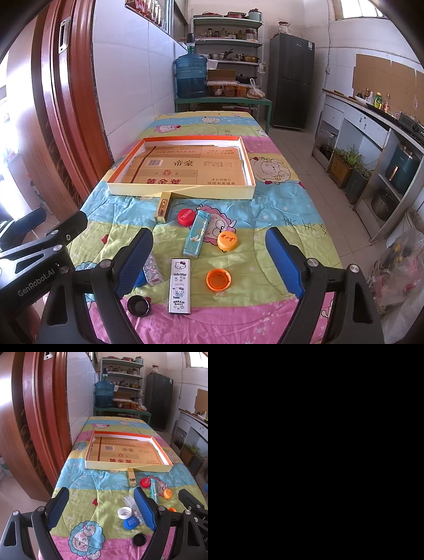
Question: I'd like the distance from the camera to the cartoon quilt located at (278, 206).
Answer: 288mm.

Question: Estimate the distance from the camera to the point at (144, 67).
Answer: 570mm.

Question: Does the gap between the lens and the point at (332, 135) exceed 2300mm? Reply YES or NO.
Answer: NO.

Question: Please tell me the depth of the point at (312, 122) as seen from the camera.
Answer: 2013mm.

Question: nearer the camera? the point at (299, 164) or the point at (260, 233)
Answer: The point at (260, 233).

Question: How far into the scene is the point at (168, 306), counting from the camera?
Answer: 155mm.

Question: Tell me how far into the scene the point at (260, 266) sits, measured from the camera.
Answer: 199mm.

